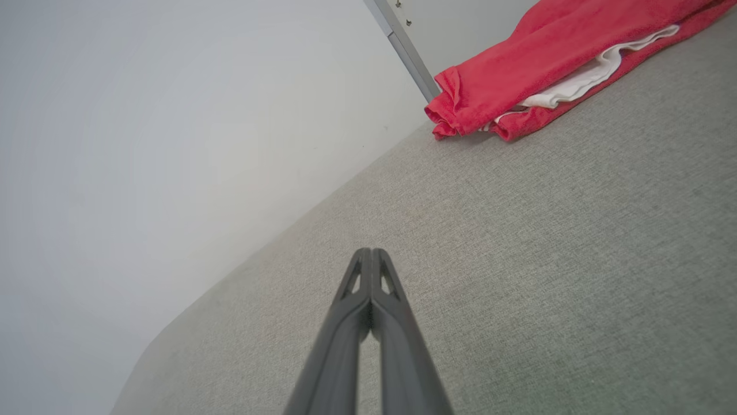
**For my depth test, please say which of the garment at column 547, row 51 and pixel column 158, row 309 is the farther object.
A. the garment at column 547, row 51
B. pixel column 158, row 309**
B

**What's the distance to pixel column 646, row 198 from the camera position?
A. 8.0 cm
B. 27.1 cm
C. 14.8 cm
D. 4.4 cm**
C

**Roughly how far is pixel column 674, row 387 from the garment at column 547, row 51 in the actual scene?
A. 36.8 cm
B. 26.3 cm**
B

